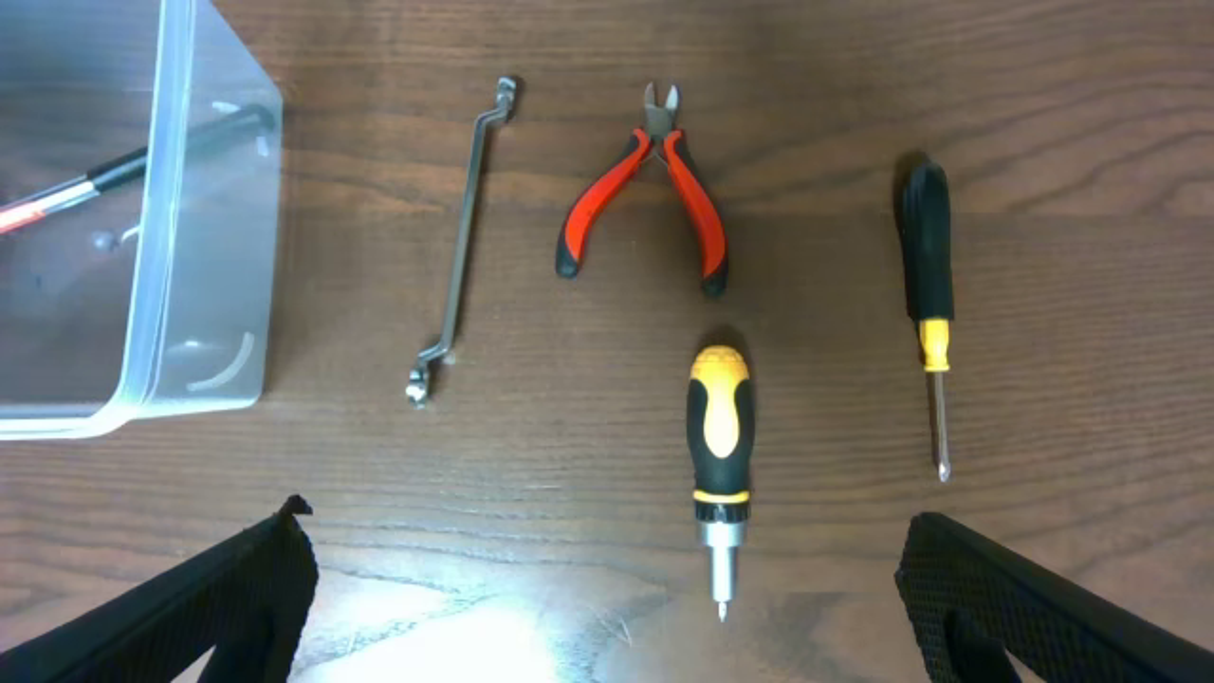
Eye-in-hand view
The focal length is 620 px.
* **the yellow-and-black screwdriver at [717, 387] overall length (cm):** 12
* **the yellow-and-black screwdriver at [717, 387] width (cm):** 2
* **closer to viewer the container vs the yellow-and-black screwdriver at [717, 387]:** container
